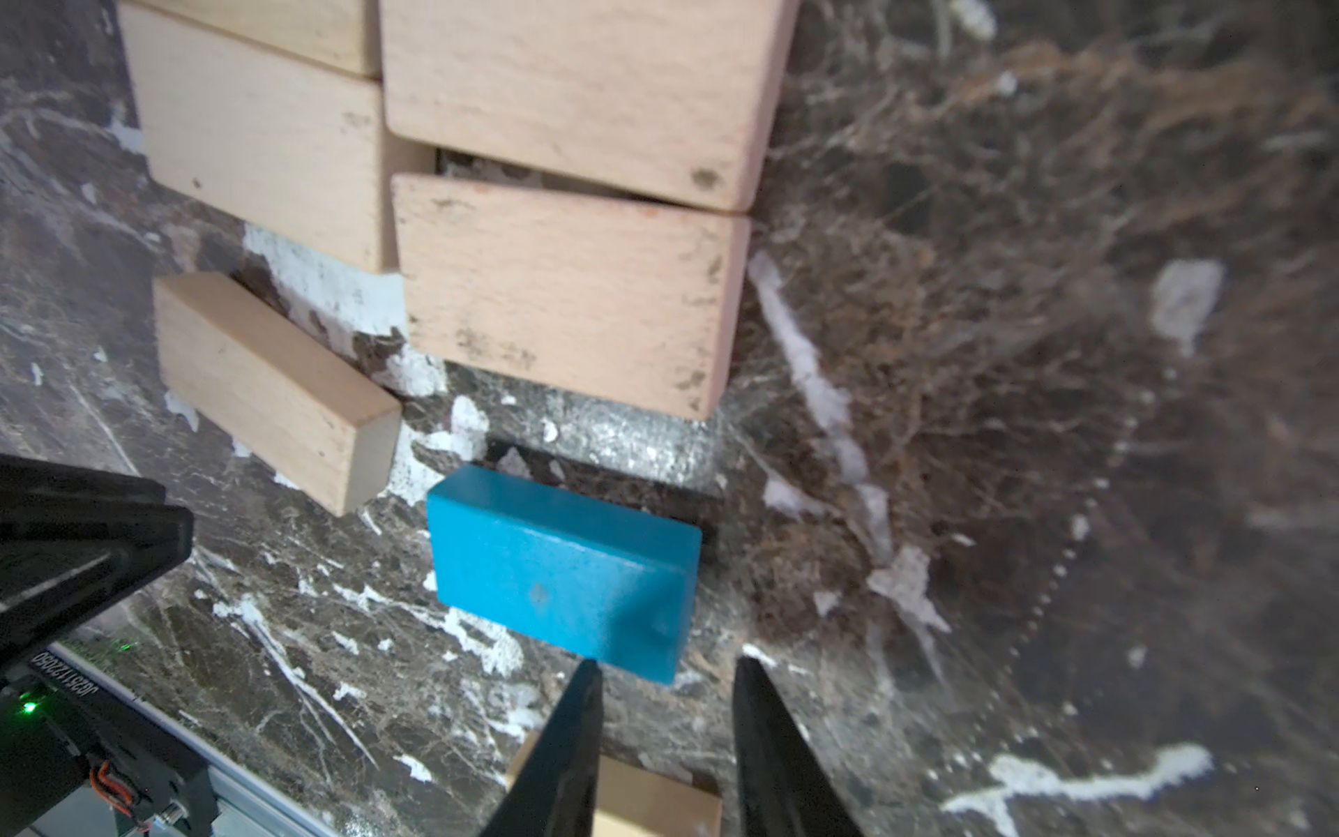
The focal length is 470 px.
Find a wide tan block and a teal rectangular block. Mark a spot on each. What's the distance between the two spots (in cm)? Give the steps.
Wide tan block: at (248, 370), depth ~ 11.0 cm
Teal rectangular block: at (569, 568), depth ~ 9.7 cm
Offset across the image ~ 8.7 cm
Depth offset = 11.0 - 9.7 = 1.3 cm
Total distance = sqrt(offset across the image**2 + depth offset**2) = sqrt(8.7**2 + 1.3**2) = 8.8 cm
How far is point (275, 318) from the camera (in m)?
0.118
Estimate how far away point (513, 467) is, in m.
0.113
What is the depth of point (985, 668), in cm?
9.1
